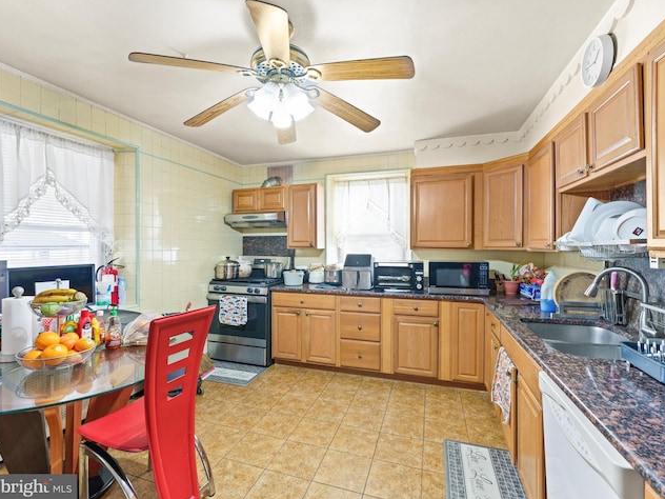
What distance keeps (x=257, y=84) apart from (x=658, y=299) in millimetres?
2573

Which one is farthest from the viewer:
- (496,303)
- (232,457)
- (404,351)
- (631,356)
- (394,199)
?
(394,199)

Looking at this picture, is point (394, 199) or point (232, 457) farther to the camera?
point (394, 199)

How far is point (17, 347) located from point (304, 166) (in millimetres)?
3192

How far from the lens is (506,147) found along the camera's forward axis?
3032 mm

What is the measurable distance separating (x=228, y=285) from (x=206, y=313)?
7.55 feet

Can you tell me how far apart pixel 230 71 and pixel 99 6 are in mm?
662

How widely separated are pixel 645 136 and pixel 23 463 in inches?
113

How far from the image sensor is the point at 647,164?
3.73 feet

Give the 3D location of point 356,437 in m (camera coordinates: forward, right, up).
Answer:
(2.19, 0.16, -1.30)

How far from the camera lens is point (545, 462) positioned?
1.28 metres

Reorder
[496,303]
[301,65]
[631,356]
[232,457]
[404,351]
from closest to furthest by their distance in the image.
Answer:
[631,356], [301,65], [232,457], [496,303], [404,351]

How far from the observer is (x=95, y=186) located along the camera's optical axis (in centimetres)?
261

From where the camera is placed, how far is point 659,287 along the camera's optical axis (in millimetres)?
1540

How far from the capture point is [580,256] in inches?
90.7

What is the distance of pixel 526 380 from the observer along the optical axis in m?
1.53

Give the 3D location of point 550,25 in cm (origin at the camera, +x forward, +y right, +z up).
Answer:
(156, 108, 111)

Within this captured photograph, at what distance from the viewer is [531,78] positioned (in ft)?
6.71

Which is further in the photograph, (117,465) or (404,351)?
(404,351)

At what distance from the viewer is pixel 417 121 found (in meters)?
2.76

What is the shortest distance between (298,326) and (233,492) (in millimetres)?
1750

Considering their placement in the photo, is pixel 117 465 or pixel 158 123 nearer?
pixel 117 465

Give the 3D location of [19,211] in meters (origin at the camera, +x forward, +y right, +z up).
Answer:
(2.10, -2.10, 0.26)
